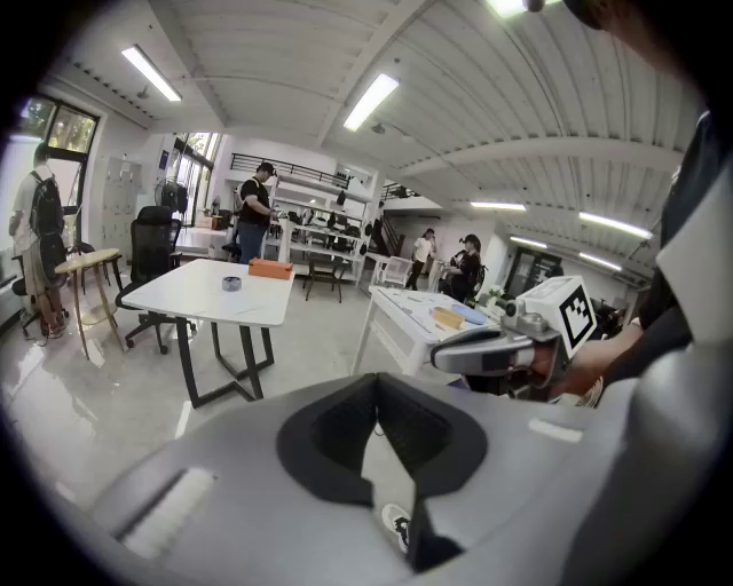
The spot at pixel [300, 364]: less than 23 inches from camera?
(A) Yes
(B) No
B

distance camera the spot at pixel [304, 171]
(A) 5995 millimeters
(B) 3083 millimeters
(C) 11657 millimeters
A

